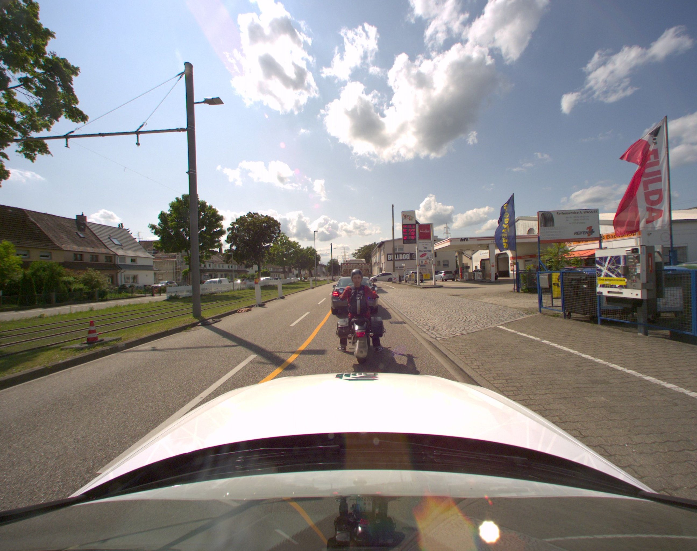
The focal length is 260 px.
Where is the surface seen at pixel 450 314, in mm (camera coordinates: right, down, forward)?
(3374, 1366, 9027)

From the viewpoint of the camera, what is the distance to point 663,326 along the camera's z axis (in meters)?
4.96

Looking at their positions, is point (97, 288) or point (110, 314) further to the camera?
point (97, 288)

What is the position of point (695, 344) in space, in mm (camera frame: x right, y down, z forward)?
(5761, 1175, 4395)

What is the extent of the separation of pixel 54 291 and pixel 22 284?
6.01 ft

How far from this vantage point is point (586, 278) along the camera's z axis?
22.1ft

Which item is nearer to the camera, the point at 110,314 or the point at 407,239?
the point at 110,314

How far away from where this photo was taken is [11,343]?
7.08 m

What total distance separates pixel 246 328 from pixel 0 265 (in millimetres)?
28873

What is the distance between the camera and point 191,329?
341 inches

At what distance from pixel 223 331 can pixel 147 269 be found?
44.1 metres

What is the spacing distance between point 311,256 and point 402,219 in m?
55.1

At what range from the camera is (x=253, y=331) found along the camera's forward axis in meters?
7.58

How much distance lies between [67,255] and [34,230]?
3.83 meters

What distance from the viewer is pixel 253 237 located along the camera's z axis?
126 ft

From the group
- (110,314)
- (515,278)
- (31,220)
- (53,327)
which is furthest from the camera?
(31,220)

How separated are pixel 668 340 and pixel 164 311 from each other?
18.1 meters

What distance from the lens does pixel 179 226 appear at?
23132 mm

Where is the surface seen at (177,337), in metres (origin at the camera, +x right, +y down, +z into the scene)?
(-4.93, 1.76, 7.31)

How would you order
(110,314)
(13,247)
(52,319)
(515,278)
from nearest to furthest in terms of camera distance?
(52,319), (110,314), (515,278), (13,247)

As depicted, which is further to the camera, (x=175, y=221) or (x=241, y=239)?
(x=241, y=239)

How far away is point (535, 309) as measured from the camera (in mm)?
9128

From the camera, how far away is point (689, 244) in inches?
801
